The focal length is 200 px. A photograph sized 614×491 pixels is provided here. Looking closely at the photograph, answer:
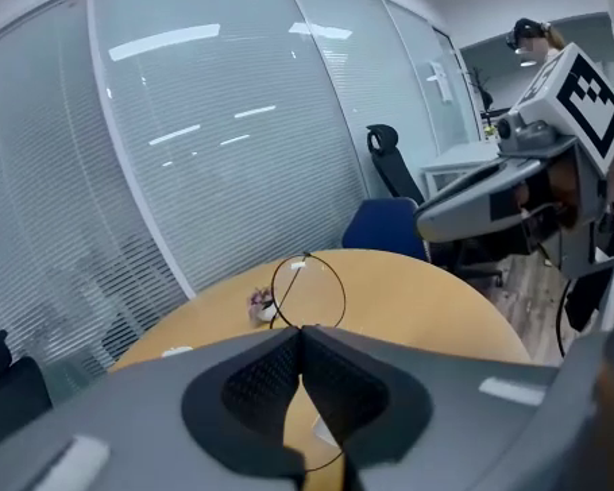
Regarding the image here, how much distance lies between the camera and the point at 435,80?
1633mm

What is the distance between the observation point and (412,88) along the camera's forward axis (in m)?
1.393

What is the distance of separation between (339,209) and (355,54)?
1.094m

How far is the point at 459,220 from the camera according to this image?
0.122 m

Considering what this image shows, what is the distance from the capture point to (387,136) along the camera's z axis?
102.2cm

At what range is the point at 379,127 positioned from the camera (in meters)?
1.000

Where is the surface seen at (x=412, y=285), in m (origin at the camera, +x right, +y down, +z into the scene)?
(0.244, 0.095, 0.443)

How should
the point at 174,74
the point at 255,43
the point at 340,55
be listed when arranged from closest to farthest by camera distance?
the point at 174,74
the point at 255,43
the point at 340,55

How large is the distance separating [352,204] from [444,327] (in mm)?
955

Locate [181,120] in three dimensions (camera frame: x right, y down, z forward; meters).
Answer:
(-0.502, -0.495, 0.645)

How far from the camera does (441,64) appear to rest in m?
1.749

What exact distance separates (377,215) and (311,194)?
347 mm

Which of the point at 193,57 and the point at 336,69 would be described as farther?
the point at 336,69

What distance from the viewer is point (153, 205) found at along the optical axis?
0.653m

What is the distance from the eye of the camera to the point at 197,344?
48.6 cm

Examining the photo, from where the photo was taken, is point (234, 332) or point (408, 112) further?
point (408, 112)

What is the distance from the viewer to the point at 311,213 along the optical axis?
1035 mm

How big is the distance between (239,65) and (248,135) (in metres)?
0.358

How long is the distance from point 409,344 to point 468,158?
170.6 centimetres

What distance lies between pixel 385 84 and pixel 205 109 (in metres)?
1.308

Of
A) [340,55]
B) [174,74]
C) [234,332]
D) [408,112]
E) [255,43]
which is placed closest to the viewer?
[234,332]

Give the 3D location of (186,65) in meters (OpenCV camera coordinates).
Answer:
(-0.506, -0.756, 0.590)

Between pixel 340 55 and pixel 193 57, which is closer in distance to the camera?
pixel 193 57
